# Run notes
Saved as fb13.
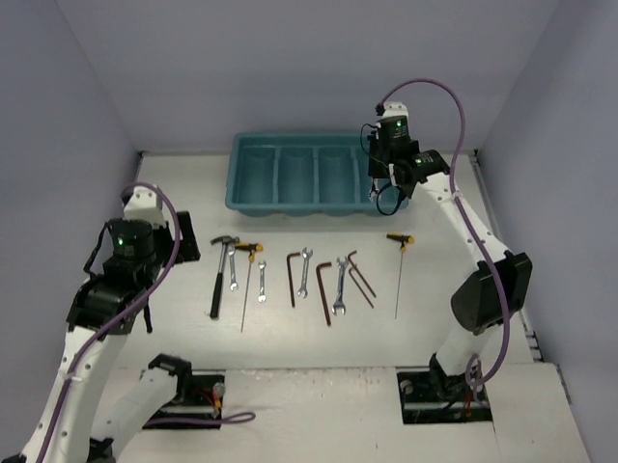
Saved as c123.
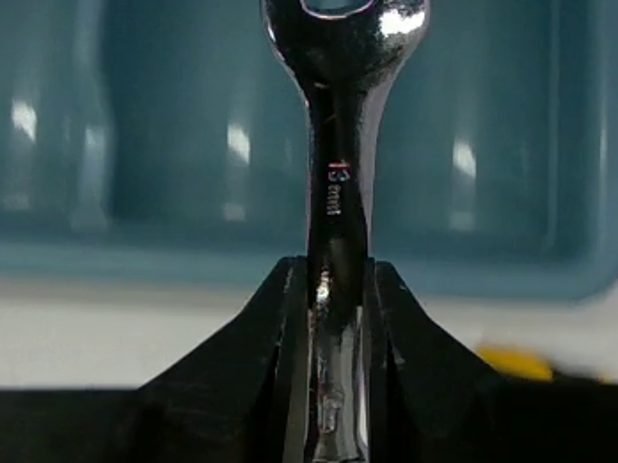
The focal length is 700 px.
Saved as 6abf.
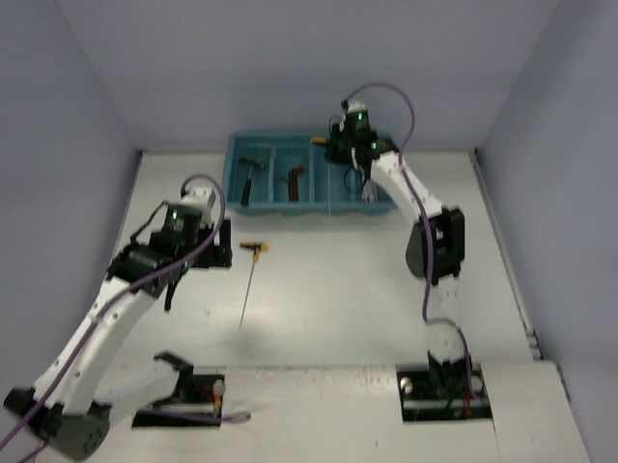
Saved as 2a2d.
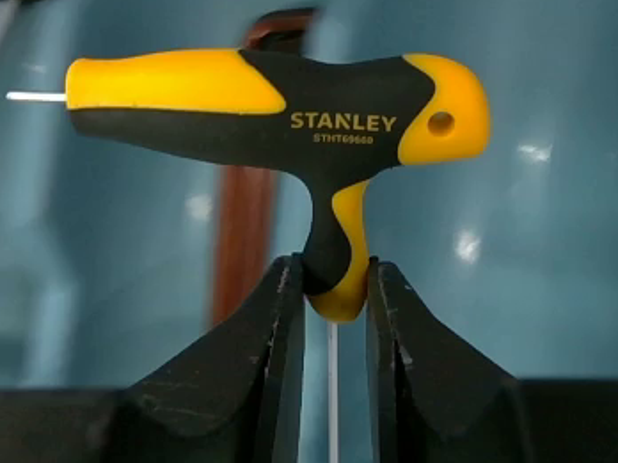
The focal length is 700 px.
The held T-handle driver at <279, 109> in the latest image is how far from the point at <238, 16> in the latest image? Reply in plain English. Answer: Roughly 22.1 cm in a straight line.
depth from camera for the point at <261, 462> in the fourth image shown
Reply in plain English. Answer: 7.5 cm from the camera.
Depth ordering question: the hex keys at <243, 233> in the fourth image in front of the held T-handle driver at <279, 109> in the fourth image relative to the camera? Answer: No.
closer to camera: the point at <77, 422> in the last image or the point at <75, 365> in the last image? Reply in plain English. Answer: The point at <77, 422> in the last image is nearer the lens.
